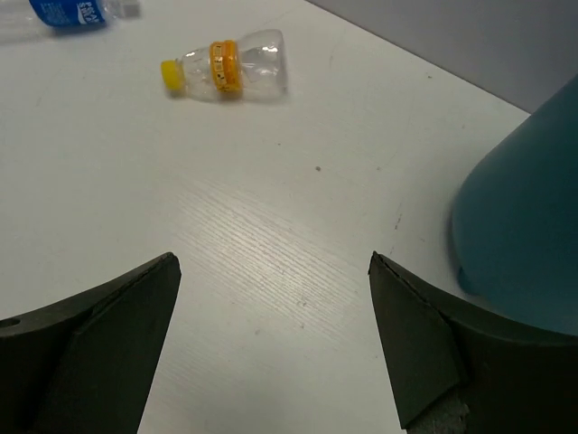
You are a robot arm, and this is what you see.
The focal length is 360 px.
Tell me which way, left or right, the TCP should go for the bottle near x=246, y=68. Answer: left
Would the gripper still be short of the bottle near x=246, y=68 after advancing 6 in in the direction it points? Answer: yep
